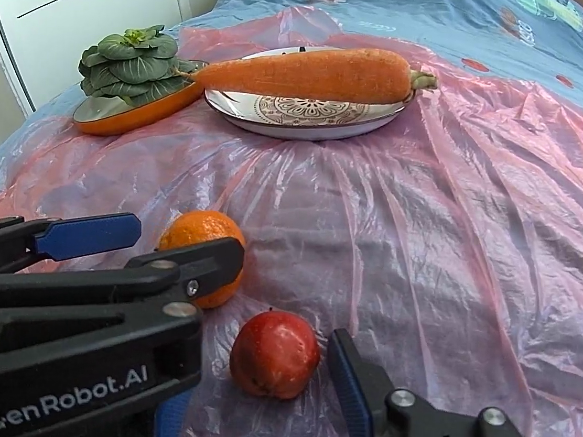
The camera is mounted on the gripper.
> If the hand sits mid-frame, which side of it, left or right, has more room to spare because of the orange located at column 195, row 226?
right
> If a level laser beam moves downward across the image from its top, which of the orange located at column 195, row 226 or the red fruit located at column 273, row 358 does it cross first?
the orange
